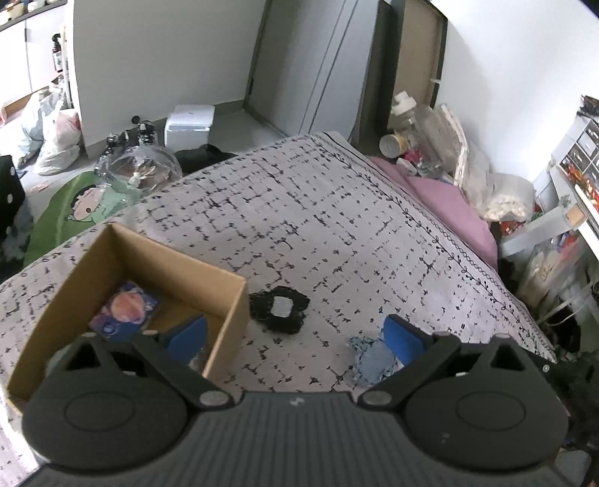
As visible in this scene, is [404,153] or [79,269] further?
[404,153]

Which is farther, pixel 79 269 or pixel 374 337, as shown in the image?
pixel 374 337

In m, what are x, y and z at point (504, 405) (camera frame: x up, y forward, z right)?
(-0.038, 0.045, 0.051)

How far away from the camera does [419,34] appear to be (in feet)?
1.763

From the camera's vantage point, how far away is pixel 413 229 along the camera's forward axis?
439 mm

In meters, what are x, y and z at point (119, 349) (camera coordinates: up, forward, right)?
(-0.033, 0.075, -0.059)

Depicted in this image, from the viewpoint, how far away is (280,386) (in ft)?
0.861

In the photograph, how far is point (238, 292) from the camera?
0.699ft

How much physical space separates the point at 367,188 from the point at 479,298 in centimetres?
27.4

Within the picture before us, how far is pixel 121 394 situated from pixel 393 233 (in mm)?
425

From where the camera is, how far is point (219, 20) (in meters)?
0.909

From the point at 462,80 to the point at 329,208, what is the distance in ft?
2.381

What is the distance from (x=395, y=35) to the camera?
0.462 metres

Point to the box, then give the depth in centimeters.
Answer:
(224,284), 23.3 centimeters

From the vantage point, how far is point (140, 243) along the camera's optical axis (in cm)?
23.0

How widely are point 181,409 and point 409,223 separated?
1.494 ft

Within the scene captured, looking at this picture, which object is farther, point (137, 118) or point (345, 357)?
point (137, 118)

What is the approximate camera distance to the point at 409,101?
0.554 metres

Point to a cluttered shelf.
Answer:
(577, 175)
